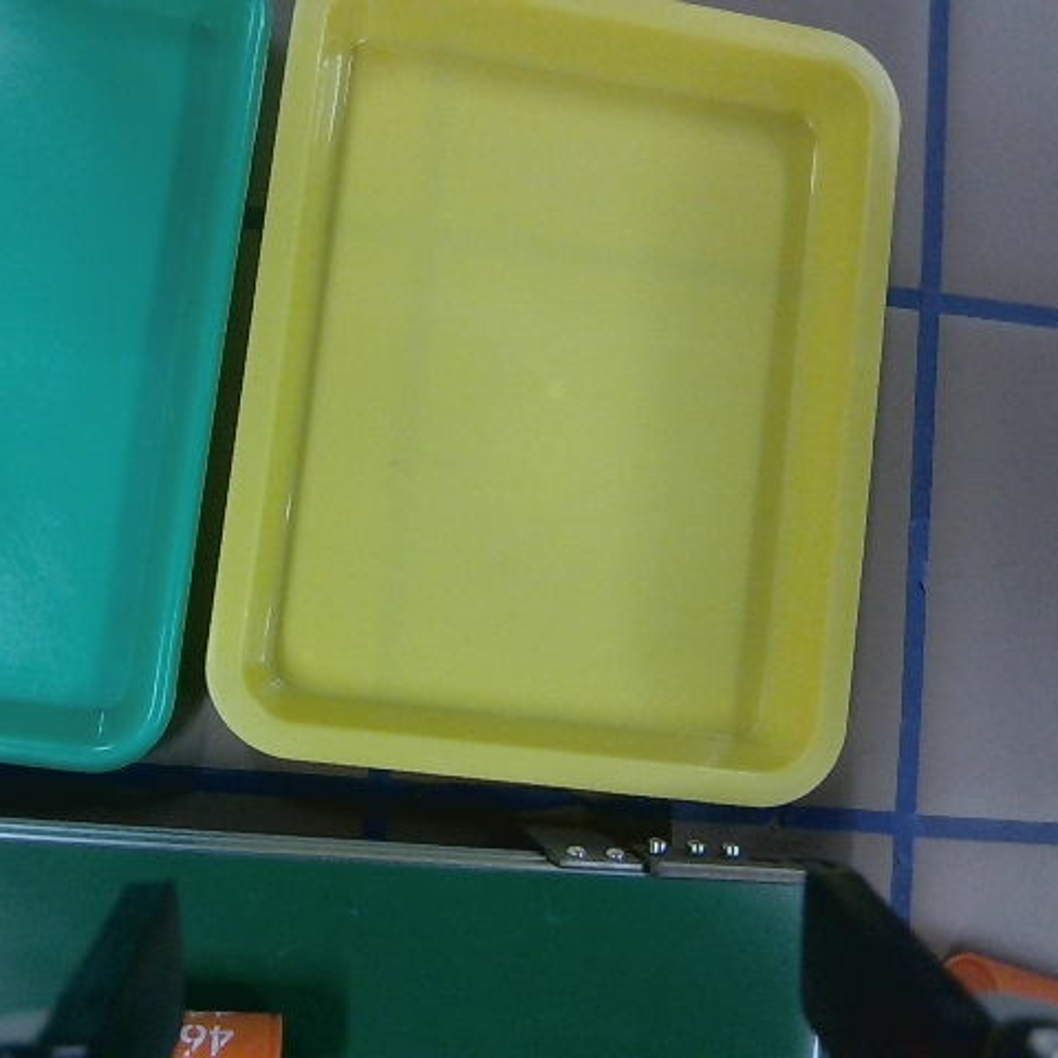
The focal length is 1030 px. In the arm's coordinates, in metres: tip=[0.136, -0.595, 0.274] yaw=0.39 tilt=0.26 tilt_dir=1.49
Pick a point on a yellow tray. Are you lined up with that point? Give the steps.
Yellow tray: at (543, 541)
Spot straight below the gripper: (368, 752)
Gap right in the image ≈ 0.079 m
Gap up in the image ≈ 0.084 m
Image right, in the arm's axes = (cos(yaw), sin(yaw)) = (cos(0.39), sin(0.39)) = (0.925, 0.380)
Image up, in the arm's axes = (-sin(yaw), cos(yaw)) = (-0.380, 0.925)
Move = gap right × image right + gap up × image up = 0.079 × (0.925, 0.380) + 0.084 × (-0.380, 0.925) = (0.041, 0.108) m
New position = tip + move = (0.136, -0.595) + (0.041, 0.108) = (0.177, -0.487) m
Distance to move = √(0.041² + 0.108²) = 0.116 m
Lined up (within 0.02 m)? 0.116 ≥ 0.02, so no
